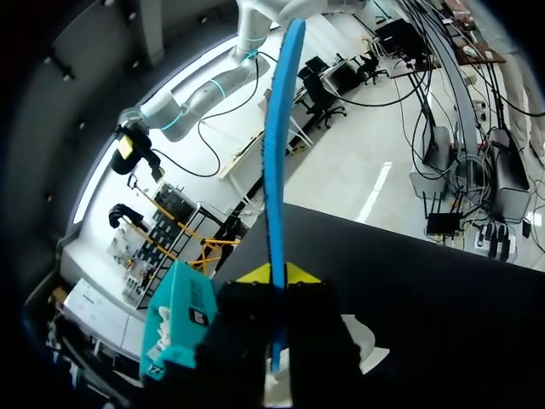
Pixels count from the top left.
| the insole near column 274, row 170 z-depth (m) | 0.08 |
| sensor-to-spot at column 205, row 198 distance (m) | 2.97 |
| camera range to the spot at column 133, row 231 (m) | 2.28 |
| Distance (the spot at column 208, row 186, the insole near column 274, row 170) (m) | 3.12 |
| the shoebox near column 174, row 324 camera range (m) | 0.27 |
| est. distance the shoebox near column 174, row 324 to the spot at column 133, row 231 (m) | 2.98 |
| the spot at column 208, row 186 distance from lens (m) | 2.96 |
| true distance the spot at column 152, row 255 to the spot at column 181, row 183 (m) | 1.30 |
